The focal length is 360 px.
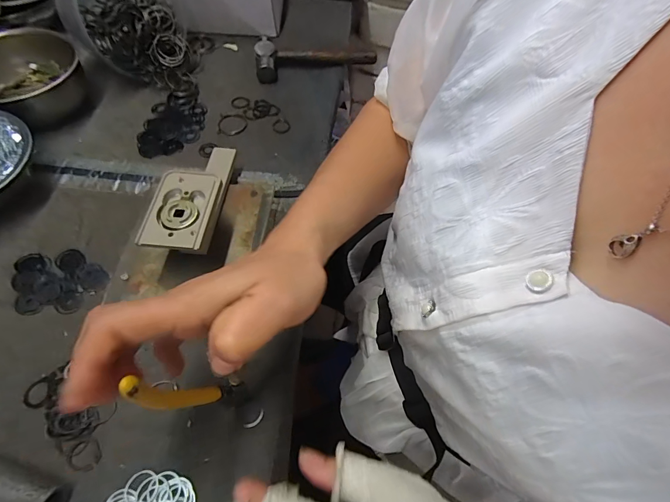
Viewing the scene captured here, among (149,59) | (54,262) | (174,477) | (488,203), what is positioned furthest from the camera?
(149,59)

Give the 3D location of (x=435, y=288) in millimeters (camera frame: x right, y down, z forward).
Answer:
(65, 25, 225)

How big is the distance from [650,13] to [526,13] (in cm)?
5.6

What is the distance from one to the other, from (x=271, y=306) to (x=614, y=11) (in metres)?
0.210

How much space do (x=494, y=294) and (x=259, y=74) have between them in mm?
426

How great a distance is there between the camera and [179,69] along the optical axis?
18.93 inches

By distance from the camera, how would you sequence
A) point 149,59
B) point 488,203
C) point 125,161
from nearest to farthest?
point 488,203
point 125,161
point 149,59

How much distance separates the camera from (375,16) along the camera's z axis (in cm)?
84.7

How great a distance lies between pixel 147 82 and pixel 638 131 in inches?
19.81

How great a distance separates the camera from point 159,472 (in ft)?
0.833

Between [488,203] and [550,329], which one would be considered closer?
[550,329]

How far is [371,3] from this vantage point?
855mm

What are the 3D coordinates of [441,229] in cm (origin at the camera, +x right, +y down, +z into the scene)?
(6.7, -1.3, 22.2)

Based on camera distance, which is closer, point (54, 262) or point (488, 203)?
point (488, 203)

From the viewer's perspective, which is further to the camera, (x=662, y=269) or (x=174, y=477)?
(x=174, y=477)

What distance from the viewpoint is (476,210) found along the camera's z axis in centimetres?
21.1

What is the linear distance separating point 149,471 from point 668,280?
0.330 m

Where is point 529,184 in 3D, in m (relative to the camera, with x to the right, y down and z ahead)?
(0.106, -0.036, 0.192)

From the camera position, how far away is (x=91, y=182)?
395 mm

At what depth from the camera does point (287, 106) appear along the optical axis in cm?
46.6

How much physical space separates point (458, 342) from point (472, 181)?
0.317 ft

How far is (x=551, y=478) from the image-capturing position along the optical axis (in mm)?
170

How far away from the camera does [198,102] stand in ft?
1.518
